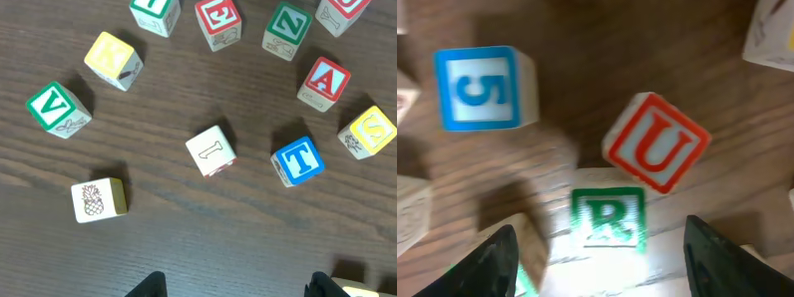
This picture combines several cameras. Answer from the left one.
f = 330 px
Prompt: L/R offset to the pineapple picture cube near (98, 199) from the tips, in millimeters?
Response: Looks like 104 millimeters to the left.

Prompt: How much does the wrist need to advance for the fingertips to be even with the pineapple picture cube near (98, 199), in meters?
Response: I'd say 0.143 meters.

